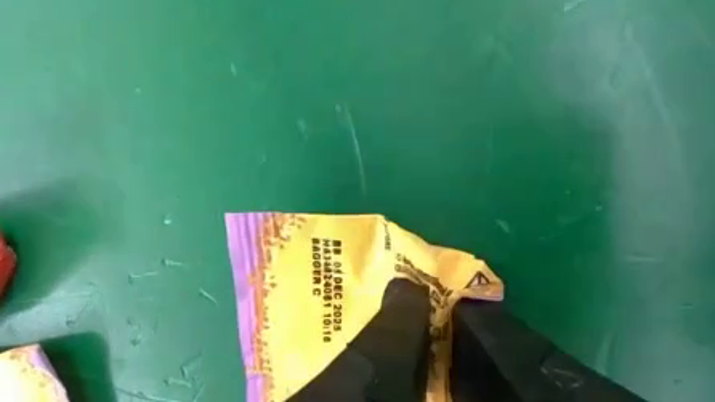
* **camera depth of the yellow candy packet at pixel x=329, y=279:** 4.7 in.
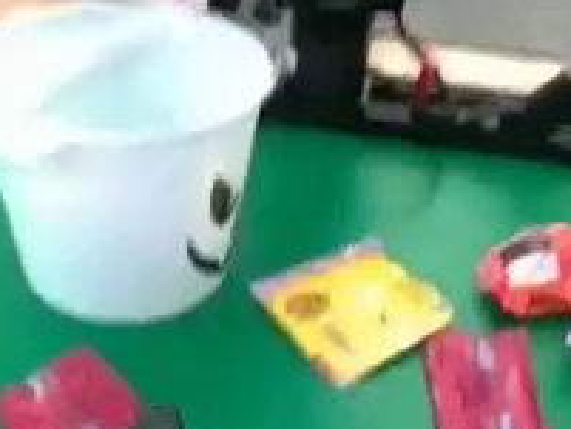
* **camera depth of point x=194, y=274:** 18.1 in.
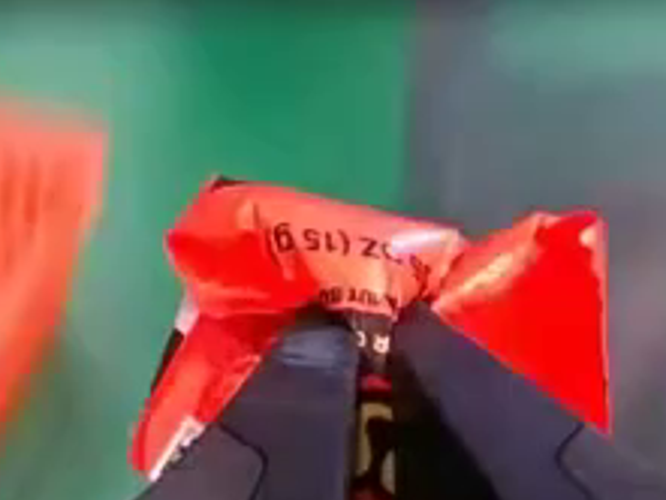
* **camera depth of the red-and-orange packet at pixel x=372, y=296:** 4.0 in.
